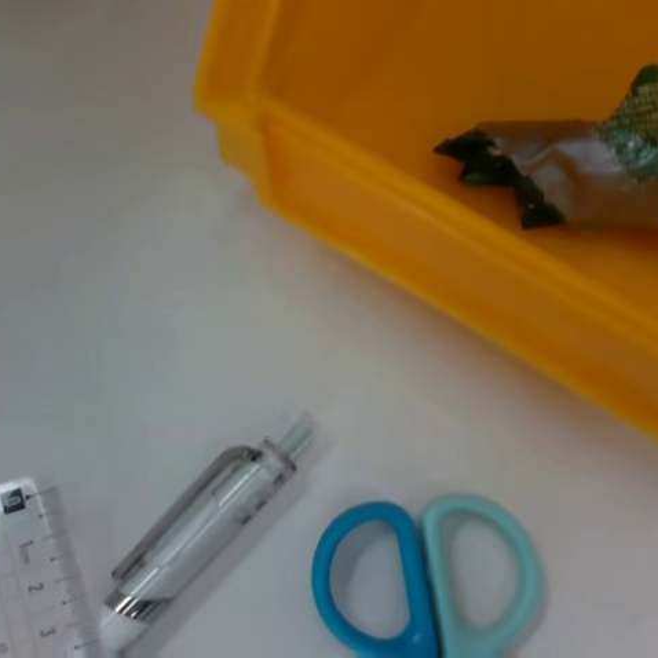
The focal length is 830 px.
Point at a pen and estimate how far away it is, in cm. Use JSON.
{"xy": [203, 526], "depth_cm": 19.7}
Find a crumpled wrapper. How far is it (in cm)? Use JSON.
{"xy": [566, 163], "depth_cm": 20.6}
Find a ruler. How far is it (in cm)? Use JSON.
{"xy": [15, 577], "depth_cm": 19.6}
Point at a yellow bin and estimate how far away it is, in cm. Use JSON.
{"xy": [449, 260], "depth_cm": 17.2}
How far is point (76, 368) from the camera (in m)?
0.215
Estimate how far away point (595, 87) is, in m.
0.230
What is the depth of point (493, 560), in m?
0.201
